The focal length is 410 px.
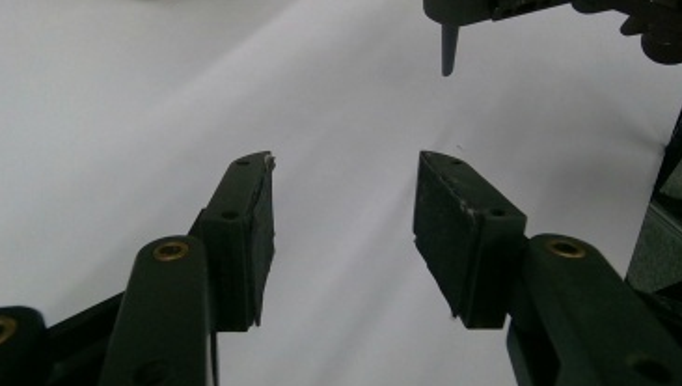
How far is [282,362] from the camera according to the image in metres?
0.173

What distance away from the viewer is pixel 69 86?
0.626 ft

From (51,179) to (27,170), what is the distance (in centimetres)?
1.1

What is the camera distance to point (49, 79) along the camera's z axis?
0.189m

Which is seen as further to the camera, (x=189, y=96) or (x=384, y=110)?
(x=384, y=110)

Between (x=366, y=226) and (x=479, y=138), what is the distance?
0.100 metres

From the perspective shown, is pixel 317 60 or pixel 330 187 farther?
pixel 317 60

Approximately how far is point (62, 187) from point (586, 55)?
361 millimetres

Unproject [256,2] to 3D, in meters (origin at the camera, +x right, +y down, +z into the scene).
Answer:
(-0.052, -0.117, 0.244)

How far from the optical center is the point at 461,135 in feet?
0.824

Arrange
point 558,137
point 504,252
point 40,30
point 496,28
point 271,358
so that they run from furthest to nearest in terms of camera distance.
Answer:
point 496,28
point 558,137
point 40,30
point 271,358
point 504,252

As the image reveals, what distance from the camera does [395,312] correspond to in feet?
0.647

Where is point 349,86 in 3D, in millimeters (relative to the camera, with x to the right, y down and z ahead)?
(5, -63, 240)

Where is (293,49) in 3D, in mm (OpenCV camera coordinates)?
(-28, -86, 239)

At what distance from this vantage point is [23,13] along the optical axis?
0.648 ft

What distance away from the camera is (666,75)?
0.340 m

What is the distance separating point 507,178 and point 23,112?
260 mm

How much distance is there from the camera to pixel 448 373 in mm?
193

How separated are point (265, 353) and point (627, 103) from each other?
0.313 m

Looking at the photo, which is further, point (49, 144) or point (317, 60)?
point (317, 60)

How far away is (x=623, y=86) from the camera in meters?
0.318

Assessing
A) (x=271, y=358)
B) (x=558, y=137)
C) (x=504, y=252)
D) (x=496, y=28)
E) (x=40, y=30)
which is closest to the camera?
(x=504, y=252)
